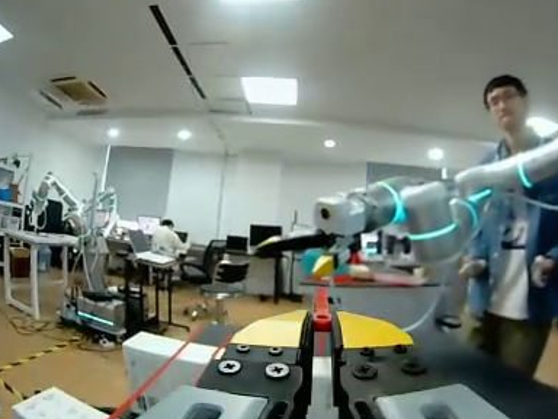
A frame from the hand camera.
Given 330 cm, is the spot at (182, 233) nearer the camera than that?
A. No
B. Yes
A
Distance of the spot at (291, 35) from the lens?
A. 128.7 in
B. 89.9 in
B
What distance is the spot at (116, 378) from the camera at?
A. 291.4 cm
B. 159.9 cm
B
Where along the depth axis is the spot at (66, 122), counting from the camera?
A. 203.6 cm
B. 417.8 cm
B
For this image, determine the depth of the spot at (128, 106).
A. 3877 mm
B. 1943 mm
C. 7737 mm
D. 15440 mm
A
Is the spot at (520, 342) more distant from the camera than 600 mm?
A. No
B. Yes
B
